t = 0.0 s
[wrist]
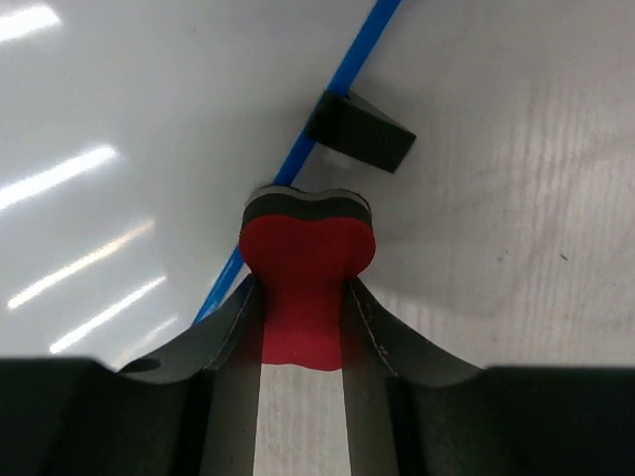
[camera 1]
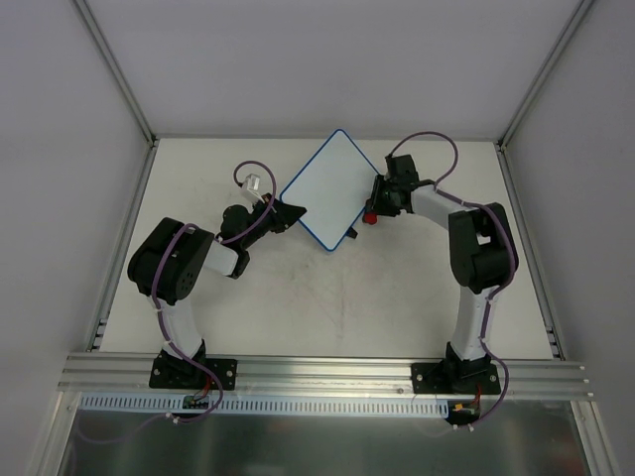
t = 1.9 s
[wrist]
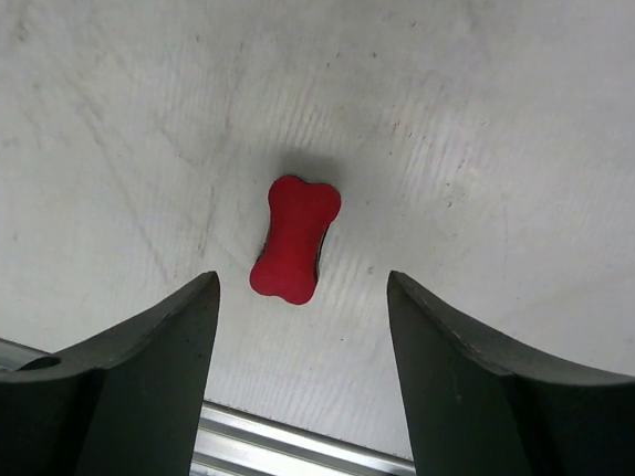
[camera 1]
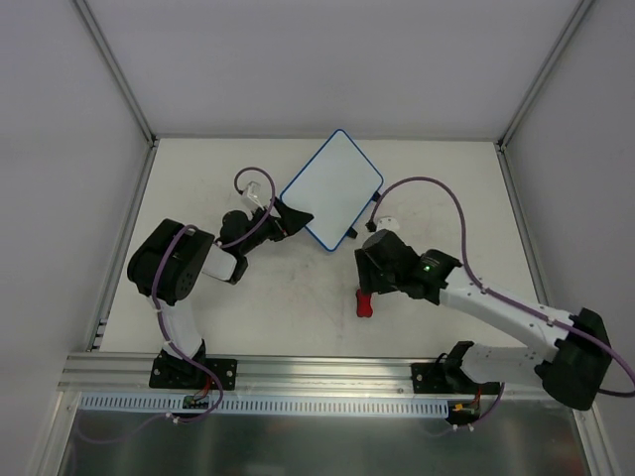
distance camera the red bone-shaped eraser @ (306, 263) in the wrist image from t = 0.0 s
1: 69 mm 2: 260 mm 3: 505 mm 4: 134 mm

4

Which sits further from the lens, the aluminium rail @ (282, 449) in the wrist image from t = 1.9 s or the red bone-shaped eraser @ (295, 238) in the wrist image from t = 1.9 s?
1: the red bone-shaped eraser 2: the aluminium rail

2

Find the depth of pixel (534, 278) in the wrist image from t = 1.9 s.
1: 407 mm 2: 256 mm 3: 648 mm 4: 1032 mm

2

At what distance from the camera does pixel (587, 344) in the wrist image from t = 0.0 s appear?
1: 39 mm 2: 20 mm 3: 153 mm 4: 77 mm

3

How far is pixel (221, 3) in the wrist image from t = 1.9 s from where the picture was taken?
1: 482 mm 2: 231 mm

2

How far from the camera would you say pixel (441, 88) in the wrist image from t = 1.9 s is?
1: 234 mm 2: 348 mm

1

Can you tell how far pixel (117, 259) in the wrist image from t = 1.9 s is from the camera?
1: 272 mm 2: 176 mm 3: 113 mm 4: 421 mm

1

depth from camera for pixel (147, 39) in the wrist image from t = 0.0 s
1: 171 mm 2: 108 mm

2

